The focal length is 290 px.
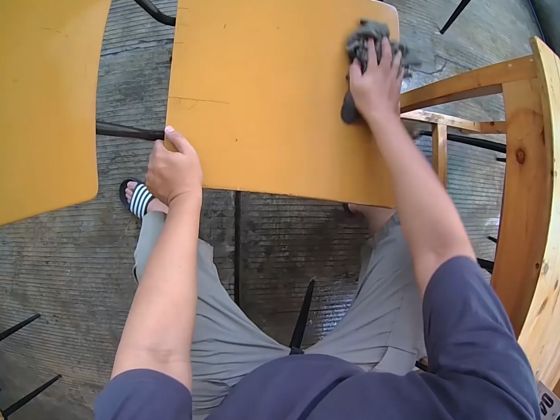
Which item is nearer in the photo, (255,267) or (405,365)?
(405,365)

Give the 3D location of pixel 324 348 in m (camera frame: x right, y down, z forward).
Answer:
(0.083, 0.235, 0.450)

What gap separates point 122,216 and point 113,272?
8.54 inches

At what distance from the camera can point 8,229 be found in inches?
29.24

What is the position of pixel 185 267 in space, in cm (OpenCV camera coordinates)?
(-11.7, 7.2, 34.2)

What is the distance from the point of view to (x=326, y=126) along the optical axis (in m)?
0.490

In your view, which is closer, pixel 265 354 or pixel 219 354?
pixel 219 354

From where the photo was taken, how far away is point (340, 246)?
39.27 inches

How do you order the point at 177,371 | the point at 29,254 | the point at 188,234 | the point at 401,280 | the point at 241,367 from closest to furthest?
the point at 177,371, the point at 188,234, the point at 241,367, the point at 401,280, the point at 29,254

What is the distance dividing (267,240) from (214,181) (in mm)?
519

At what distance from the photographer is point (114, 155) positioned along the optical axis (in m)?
0.800

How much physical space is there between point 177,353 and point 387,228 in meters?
0.487

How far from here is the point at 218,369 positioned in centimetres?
39.3

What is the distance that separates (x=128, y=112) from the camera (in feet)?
2.595

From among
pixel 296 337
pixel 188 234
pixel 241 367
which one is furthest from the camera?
pixel 296 337

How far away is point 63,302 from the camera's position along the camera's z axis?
0.865 m

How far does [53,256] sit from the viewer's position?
82.1cm

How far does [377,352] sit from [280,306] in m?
0.603

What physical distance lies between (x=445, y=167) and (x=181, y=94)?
86.3cm

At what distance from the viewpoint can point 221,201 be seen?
2.935 ft

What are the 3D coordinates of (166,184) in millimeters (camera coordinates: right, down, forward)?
(-172, -40, 412)

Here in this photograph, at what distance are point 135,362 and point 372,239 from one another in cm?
54.3

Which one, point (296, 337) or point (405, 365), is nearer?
point (405, 365)
